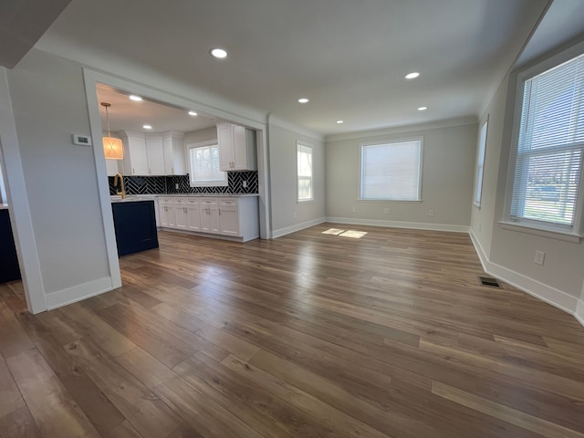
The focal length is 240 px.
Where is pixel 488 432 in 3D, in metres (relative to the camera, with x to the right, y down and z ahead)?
(0.90, 0.97, 1.09)

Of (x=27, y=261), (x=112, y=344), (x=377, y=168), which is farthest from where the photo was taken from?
(x=377, y=168)

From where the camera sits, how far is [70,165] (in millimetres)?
2283

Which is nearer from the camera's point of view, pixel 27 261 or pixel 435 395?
pixel 435 395

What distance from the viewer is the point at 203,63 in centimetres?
260

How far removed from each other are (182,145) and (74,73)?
4201 millimetres

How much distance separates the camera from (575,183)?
213cm

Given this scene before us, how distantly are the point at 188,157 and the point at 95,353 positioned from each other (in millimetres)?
5498

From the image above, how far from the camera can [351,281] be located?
278cm

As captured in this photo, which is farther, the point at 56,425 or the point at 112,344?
the point at 112,344

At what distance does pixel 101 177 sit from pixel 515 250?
4504 mm

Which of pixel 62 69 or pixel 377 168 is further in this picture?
pixel 377 168

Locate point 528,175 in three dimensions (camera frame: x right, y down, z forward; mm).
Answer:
(2515, -460, 2535)

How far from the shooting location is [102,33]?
2072mm

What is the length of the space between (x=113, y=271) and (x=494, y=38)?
4.50 meters

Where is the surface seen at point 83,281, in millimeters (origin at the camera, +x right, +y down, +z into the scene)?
(-2124, 637, 2432)

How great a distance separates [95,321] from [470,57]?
4489mm

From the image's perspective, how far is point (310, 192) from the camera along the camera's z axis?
634 cm

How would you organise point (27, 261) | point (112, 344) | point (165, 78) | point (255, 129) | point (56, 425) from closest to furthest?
point (56, 425)
point (112, 344)
point (27, 261)
point (165, 78)
point (255, 129)

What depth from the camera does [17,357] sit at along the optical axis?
1.61 metres

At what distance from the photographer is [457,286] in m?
2.60

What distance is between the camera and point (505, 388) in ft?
4.35

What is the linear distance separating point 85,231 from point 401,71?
3.92 m
